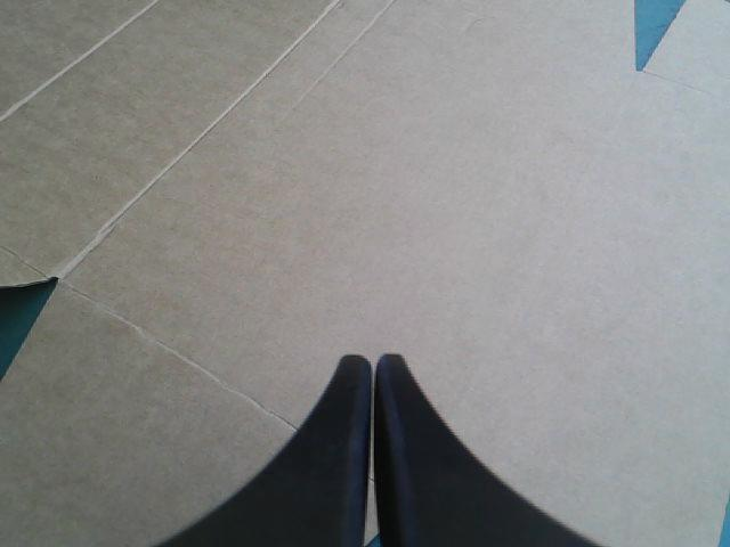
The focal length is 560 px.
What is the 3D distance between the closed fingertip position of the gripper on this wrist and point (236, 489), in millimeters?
120

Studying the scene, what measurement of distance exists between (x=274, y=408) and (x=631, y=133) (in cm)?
23.7

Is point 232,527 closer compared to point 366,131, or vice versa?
point 232,527

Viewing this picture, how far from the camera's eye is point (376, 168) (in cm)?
29.5

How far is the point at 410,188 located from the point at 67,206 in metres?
0.169

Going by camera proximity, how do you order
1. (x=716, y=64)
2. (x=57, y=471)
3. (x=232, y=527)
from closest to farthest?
(x=232, y=527)
(x=57, y=471)
(x=716, y=64)

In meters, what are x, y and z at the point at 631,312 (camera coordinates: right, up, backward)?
(0.121, -0.030, -0.256)

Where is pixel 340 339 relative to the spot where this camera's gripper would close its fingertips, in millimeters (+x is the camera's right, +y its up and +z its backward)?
(-11, -8, -123)

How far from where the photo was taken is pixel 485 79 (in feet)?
1.085

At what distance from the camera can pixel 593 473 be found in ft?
0.722

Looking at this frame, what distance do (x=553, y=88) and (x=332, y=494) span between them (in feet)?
1.008

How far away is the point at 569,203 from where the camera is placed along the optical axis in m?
0.286

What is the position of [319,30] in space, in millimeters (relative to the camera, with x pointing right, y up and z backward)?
(-27, 134, -350)

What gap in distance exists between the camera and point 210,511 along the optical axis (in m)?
0.211

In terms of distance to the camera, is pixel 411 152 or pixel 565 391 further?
pixel 411 152

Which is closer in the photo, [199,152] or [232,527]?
[232,527]

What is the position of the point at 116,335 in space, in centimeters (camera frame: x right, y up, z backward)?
(-10.6, -3.8, -24.4)

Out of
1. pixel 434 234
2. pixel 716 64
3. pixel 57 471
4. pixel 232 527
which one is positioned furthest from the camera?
pixel 716 64

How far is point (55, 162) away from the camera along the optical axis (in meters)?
0.292

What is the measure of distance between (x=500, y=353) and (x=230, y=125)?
184 millimetres

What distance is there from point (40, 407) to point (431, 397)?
0.158 meters

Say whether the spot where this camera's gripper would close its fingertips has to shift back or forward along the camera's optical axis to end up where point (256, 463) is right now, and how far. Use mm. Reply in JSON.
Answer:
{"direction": "forward", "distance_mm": 97}

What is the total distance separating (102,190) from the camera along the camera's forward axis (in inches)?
11.18

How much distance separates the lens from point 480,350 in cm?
24.5

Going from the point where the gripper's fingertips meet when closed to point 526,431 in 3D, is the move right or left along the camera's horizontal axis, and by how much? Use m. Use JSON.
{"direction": "right", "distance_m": 0.064}

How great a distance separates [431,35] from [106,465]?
287 mm

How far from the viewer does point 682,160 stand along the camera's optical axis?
30.2 centimetres
